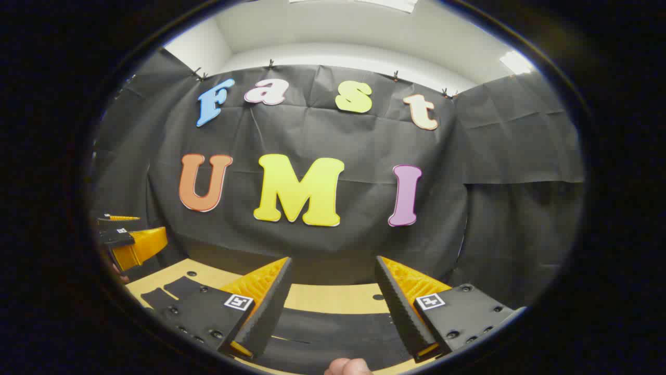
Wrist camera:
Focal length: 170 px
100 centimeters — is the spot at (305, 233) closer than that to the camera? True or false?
true
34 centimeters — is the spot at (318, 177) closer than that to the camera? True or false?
false
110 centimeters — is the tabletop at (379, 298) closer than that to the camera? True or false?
true
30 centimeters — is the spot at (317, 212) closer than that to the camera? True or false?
false
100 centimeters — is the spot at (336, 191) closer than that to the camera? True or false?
true
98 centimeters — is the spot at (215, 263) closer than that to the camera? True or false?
true
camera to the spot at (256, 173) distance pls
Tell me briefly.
Its depth is about 64.0 centimeters.
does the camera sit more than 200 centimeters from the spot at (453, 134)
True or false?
false
